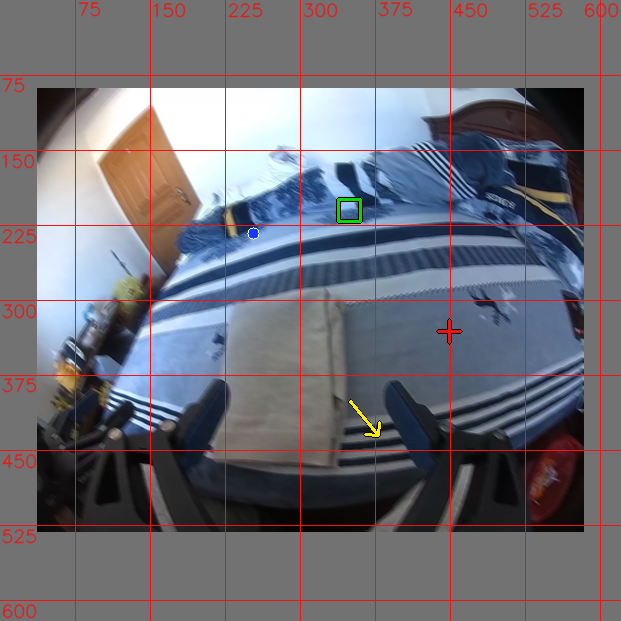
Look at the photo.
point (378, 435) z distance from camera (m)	0.257
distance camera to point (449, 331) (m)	0.321
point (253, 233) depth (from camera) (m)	0.920
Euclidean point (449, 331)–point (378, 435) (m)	0.225
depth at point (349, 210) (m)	0.776
